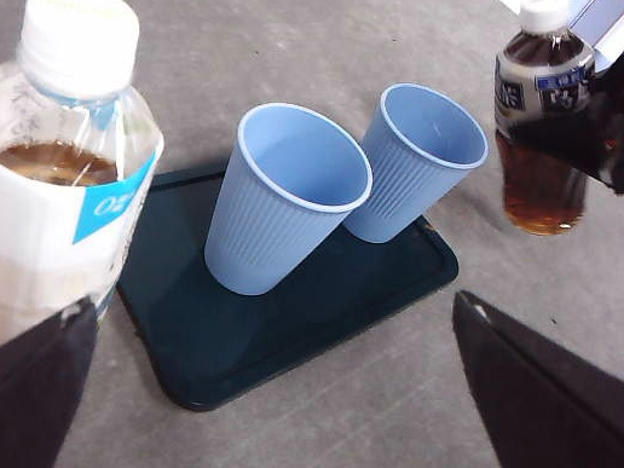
Along the approach direction, how far is the jasmine bottle past the fingertips?
=> About 4.7 cm along the axis.
The jasmine bottle sits on which side of the fingers, left or right?
=> My answer: left.
vertical gripper-frame offset to the jasmine bottle?
=> 1.6 cm up in the wrist view.
